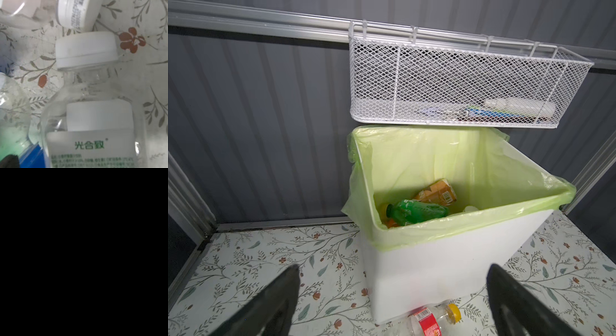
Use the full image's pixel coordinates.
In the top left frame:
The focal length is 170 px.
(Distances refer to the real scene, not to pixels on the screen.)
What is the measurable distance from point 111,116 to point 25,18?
7.6 centimetres

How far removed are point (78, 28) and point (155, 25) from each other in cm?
6.0

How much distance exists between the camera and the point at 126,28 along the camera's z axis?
127 millimetres

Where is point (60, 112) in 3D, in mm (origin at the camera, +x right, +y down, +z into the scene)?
(-14, 15, 104)

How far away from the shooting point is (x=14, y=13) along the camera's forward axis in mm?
100

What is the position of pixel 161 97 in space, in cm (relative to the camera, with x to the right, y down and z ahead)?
(6.0, 1.0, 13.0)

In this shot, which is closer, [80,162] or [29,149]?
[80,162]

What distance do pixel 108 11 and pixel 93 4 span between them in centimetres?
3.3

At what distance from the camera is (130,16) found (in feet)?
0.409

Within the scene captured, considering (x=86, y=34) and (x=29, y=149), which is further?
(x=29, y=149)

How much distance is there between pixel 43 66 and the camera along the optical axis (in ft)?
0.482

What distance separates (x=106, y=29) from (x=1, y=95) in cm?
8.7

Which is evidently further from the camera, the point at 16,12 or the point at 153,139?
the point at 153,139

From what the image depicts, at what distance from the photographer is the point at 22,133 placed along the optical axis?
5.19 inches

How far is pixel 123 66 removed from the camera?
13.2 centimetres

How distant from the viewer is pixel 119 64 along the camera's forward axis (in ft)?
0.435

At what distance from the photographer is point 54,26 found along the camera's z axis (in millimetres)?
139

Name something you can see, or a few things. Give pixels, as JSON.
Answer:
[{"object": "clear white-labelled bottle", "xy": [93, 156]}]
